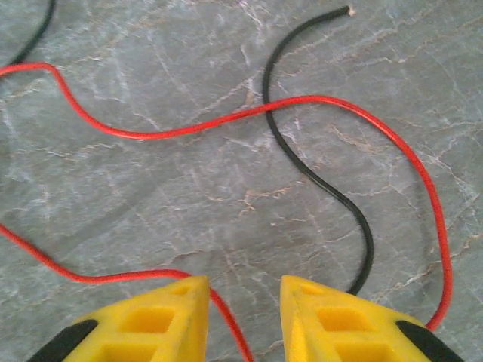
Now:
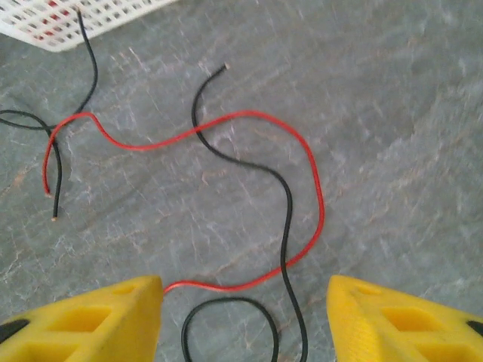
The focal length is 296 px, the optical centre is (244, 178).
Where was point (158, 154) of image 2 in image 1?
[169, 151]
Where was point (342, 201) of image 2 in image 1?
[469, 259]
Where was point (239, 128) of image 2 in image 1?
[309, 123]
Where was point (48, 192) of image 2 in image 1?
out of view
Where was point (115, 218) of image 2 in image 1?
[94, 249]
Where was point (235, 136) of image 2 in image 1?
[303, 137]
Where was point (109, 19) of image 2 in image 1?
out of view
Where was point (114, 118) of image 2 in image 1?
[88, 79]
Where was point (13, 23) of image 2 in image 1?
out of view
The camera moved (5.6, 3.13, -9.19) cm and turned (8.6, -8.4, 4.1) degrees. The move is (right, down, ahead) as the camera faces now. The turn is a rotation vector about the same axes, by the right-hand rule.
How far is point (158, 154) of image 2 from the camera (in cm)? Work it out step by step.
In image 1: (169, 151)
Lens distortion: small
Without the rotation = (169, 151) rotated by (-8.6, 8.4, -4.1) degrees = (214, 199)
Shift in x = 214 - 158 = 56 px
Pixels from centre = 214 - 244 = -30 px
Depth = (focal length * move right - pixels from centre * move ahead) / shift = (296 * 5.6 - (-30) * (-9.19)) / 56 = (1657.6 - 275.7) / 56 = 1381.9 / 56 = 24.7 cm
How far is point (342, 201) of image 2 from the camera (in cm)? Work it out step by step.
In image 1: (469, 259)
Lens distortion: small
Without the rotation = (469, 259) rotated by (-8.6, 8.4, -4.1) degrees = (571, 303)
Shift in x = 571 - 342 = 229 px
Pixels from centre = 571 - 244 = 327 px
Depth = (focal length * move right - pixels from centre * move ahead) / shift = (296 * 5.6 - 327 * (-9.19)) / 229 = (1657.6 - (-3005.13)) / 229 = 4662.73 / 229 = 20.4 cm
